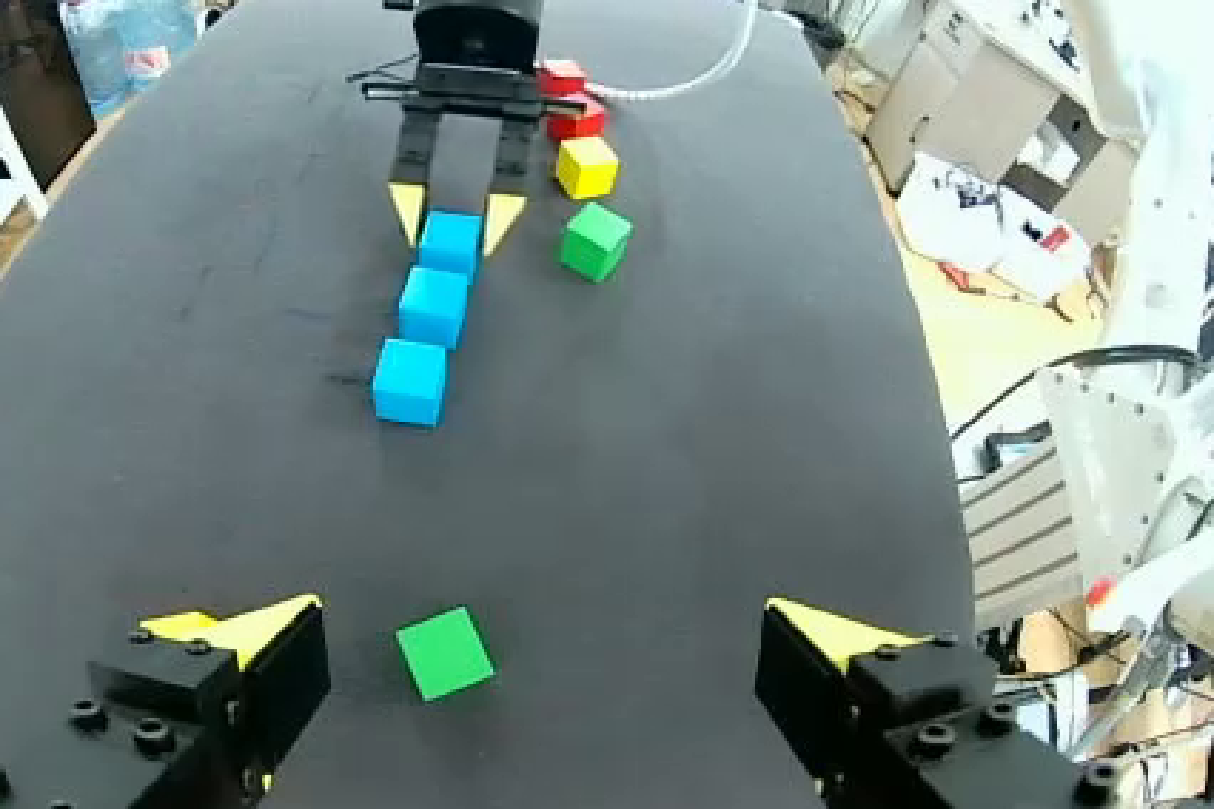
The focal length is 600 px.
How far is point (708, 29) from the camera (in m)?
0.594
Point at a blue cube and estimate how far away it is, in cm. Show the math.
Pixel: (408, 377)
Endpoints: (403, 423), (414, 344)
Span in pixels = sqrt((414 - 403)^2 + (423 - 344)^2) = 80 px
Physical span: about 3.9 cm
Distance = focal length * physical span / span in pixels = 600 * 3.9 / 80 = 29.2 cm
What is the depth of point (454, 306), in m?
0.305
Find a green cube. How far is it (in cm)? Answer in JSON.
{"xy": [445, 659], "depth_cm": 21.7}
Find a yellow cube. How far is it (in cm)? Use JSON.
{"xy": [585, 160], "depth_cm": 37.6}
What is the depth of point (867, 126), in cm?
192.4
